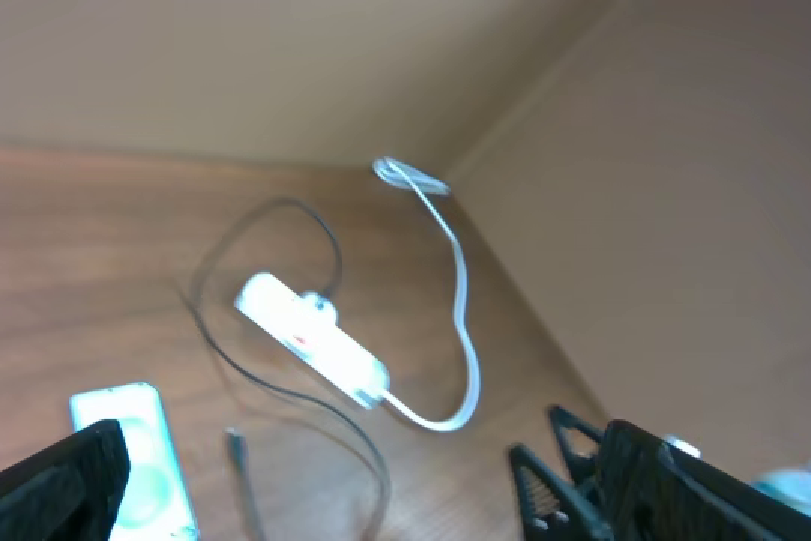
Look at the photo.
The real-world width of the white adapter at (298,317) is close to 6.8 centimetres.
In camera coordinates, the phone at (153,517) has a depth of 39.1 centimetres.
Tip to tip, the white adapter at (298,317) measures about 21.2 centimetres.
